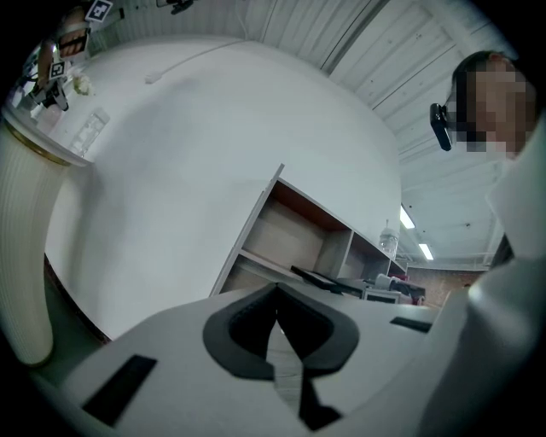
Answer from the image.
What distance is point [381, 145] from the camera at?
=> As far as I can tell, point [381, 145] is 822 mm from the camera.
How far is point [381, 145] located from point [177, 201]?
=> Taking depth into account, point [381, 145] and point [177, 201] are 1459 mm apart.
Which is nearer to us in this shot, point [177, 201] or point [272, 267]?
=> In the depth comparison of point [177, 201] and point [272, 267], the closer one is point [272, 267].
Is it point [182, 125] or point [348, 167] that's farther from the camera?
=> Between point [182, 125] and point [348, 167], the one lying at greater depth is point [348, 167].
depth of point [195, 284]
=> Seen from the camera, point [195, 284] lies at a depth of 357 mm.
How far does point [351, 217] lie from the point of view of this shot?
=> Relative to the camera, point [351, 217] sits at a depth of 571 mm.
